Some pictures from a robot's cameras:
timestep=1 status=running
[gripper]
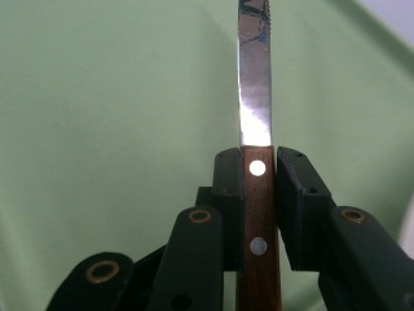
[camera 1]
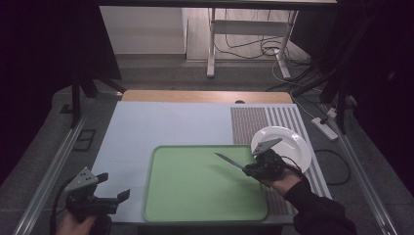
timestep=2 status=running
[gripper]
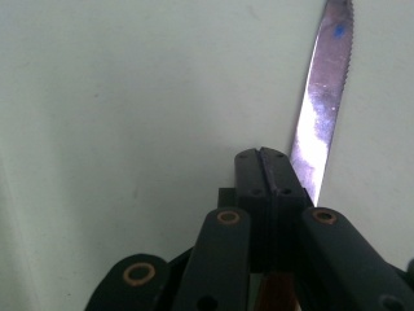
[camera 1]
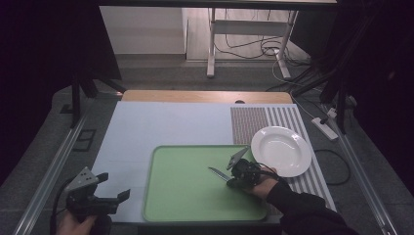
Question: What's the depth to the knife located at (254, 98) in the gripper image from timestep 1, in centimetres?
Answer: around 10 centimeters

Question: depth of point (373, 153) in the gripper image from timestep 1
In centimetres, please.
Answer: around 15 centimeters

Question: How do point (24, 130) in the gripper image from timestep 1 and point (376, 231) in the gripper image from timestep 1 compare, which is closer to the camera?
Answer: point (376, 231) in the gripper image from timestep 1

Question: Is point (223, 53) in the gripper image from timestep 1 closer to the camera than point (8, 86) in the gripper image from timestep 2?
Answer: no

